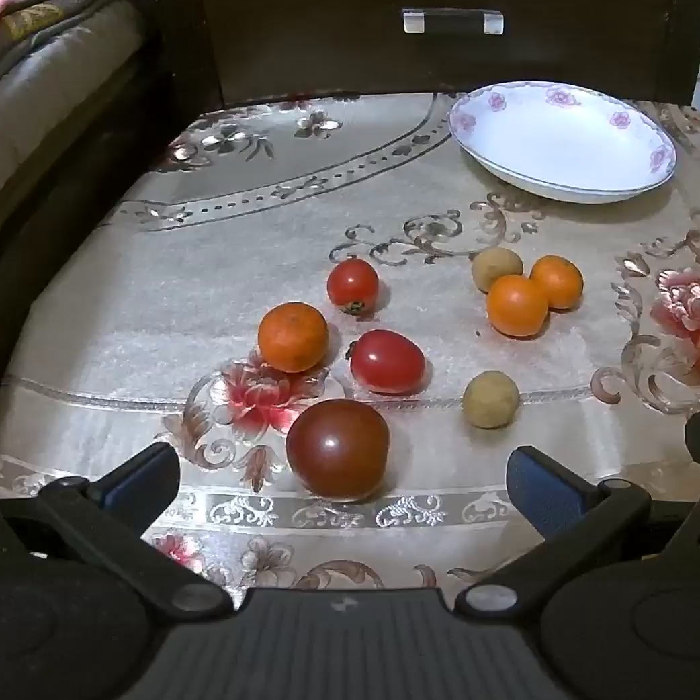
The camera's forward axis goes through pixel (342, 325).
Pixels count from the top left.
x, y, z in inches of the tangerine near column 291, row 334 relative to the camera (x right, y down, z forward)?
[-0.9, 0.1, 9.2]
